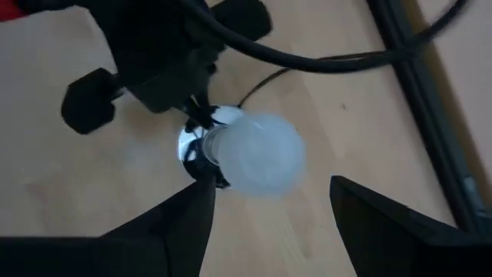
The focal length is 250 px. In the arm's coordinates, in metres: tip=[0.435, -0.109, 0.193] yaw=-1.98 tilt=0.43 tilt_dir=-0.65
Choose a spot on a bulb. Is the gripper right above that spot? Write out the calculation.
Bulb: pixel (258, 151)
Going straight down, the gripper lands at: (256, 173)
Error right in the picture ≈ 0.002 m
Error up in the picture ≈ 0.014 m
Picture right, in the arm's axes = (cos(yaw), sin(yaw)) = (cos(-1.98), sin(-1.98)) = (-0.398, -0.917)
Picture up, in the arm's axes = (-sin(yaw), cos(yaw)) = (0.917, -0.398)
Move = error right × picture right + error up × picture up = 0.002 × (-0.398, -0.917) + 0.014 × (0.917, -0.398) = (0.012, -0.007) m
Goal = tip + move = (0.435, -0.109) + (0.012, -0.007) = (0.447, -0.116) m
Length of the move = √(0.012² + (-0.007)²) = 0.014 m
Lined up (within 0.02 m)? 0.014 < 0.02, so yes
